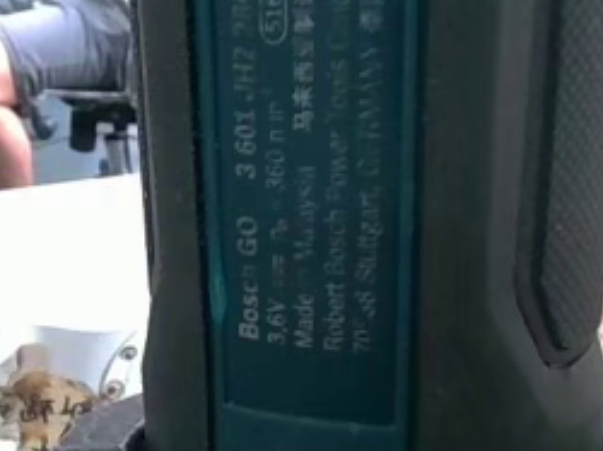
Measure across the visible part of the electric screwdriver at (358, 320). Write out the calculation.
Physical size ≈ 3.2 cm
Opposite edges: (153, 320), (599, 320)
Size in the image = 599 - 153 = 446 px
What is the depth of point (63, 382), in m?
0.258
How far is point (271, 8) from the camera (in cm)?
6.1
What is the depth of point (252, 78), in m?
0.062
